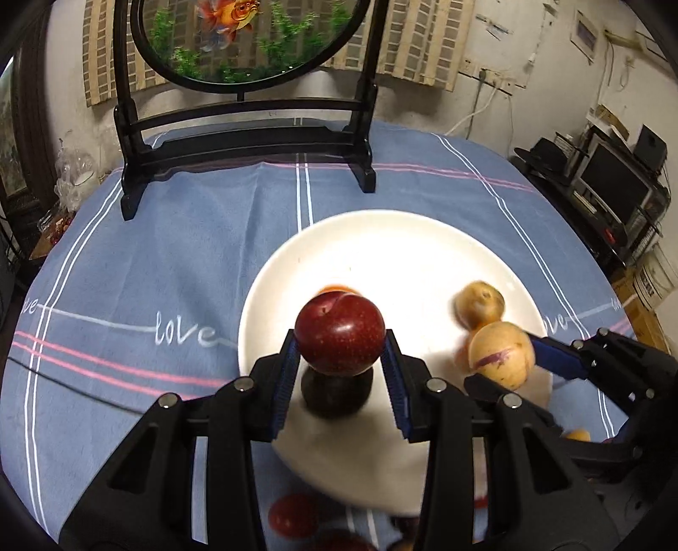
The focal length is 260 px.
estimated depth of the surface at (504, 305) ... 7.5 inches.
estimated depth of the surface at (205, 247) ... 9.1 inches.
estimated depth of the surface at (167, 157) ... 11.3 inches.
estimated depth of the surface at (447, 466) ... 1.7 inches.
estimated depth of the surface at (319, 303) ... 4.1 inches.
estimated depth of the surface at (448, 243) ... 9.8 inches.
